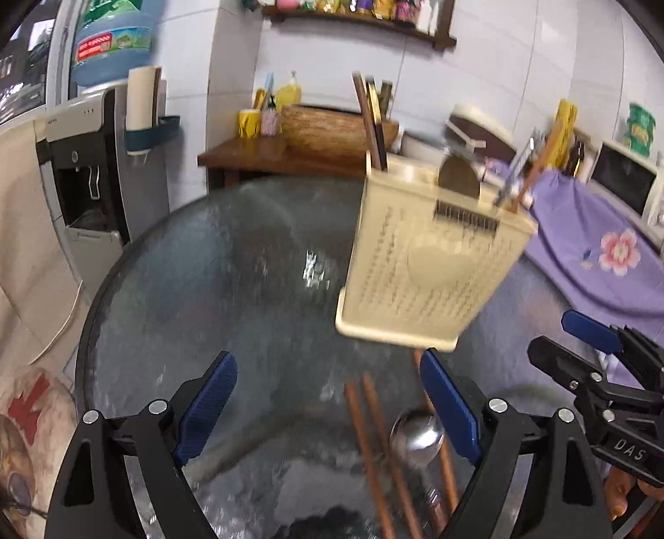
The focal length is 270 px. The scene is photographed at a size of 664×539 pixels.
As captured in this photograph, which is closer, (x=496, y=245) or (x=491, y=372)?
(x=496, y=245)

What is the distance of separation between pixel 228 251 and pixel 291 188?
0.25 meters

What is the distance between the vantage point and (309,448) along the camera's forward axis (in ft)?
0.54

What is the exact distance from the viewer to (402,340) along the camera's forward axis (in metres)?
0.26

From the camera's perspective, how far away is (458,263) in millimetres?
191

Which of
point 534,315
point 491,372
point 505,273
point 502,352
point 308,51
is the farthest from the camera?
point 308,51

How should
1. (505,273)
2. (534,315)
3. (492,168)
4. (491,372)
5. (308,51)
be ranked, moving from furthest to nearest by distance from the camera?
(308,51) → (492,168) → (534,315) → (491,372) → (505,273)

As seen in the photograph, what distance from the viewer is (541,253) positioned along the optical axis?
23.81 inches

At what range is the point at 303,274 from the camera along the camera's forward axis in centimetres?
32.1

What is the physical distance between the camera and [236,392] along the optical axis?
190mm

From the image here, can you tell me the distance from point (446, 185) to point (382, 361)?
0.17 metres

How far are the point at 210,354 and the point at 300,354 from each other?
0.271 feet

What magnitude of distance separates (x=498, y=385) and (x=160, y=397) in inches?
12.95

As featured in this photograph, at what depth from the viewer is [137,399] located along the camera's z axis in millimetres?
159

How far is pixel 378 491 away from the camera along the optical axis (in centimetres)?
13.9

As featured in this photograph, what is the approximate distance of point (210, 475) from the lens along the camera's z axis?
0.13 meters

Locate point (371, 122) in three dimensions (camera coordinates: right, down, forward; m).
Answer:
(0.033, -0.122, 0.196)

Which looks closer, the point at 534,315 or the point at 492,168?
the point at 534,315

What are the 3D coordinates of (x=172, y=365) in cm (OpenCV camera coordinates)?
(-14.1, 8.3, 19.4)

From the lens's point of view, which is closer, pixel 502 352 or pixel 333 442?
pixel 333 442

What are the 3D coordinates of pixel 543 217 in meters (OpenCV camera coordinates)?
(0.670, -0.173, 0.637)

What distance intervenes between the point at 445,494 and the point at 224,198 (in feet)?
1.73

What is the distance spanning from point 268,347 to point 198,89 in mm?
789
